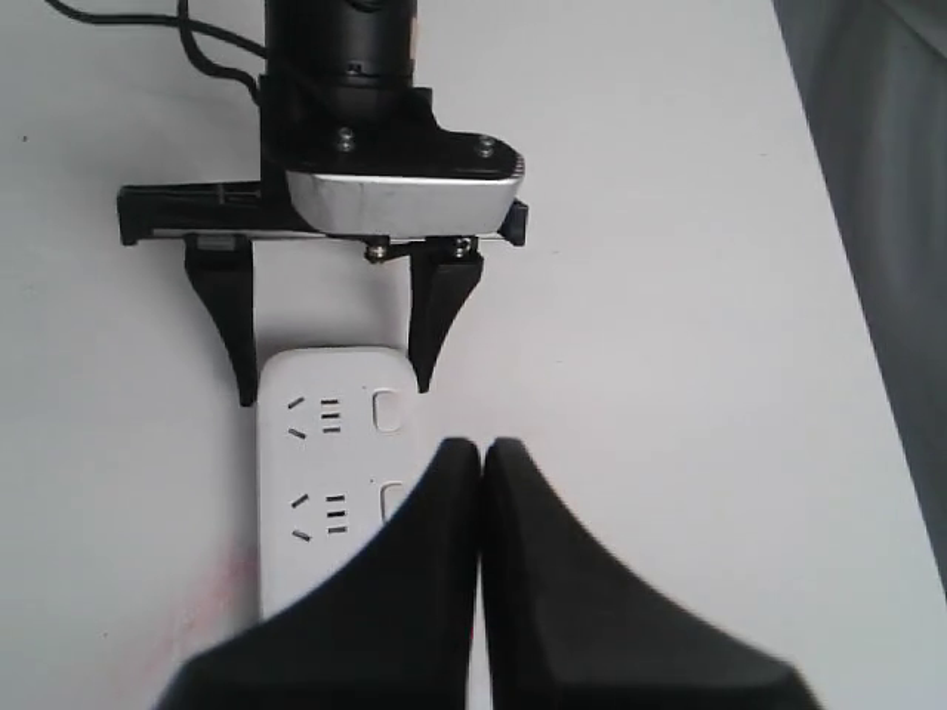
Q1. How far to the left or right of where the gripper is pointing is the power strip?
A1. Probably 57 millimetres left.

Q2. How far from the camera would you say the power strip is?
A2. The depth is 321 millimetres.

